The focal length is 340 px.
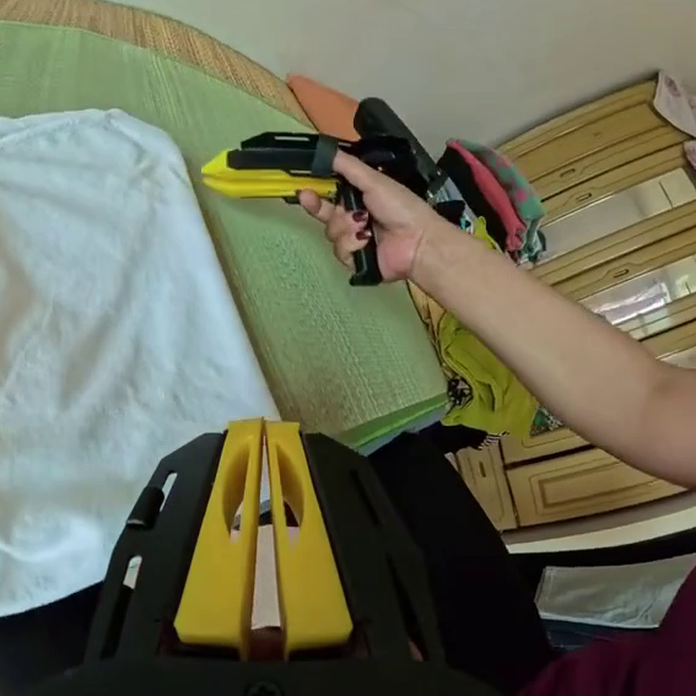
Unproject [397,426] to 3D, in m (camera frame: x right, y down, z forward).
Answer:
(0.069, 0.104, 0.469)

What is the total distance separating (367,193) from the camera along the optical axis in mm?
294

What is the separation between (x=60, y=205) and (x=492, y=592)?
1.816 ft

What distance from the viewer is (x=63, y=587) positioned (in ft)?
0.346

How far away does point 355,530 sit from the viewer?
0.249 ft

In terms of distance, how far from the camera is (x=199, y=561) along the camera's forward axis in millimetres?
59

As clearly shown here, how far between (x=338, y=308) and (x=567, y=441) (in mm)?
1584

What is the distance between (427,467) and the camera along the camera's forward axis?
1.522 ft

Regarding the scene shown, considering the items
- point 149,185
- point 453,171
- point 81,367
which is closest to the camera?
point 81,367

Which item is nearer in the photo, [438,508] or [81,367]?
[81,367]

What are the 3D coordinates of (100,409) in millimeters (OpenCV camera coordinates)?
(-145, 30, 167)

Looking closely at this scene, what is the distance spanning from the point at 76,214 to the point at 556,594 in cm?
116.3

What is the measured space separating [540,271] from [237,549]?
181.0cm

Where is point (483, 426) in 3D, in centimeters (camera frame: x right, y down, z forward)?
(30.7, 15.9, 74.8)

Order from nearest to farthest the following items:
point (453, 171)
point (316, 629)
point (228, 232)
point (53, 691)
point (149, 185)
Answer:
1. point (53, 691)
2. point (316, 629)
3. point (149, 185)
4. point (228, 232)
5. point (453, 171)

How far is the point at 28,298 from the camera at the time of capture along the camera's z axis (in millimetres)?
154

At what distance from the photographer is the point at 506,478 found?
1709mm

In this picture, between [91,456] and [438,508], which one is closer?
[91,456]

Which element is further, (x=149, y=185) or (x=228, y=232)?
(x=228, y=232)

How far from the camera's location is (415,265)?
12.11 inches

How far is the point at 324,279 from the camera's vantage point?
47.9 centimetres

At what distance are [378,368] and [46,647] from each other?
0.468m

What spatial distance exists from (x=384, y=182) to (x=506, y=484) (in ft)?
6.042
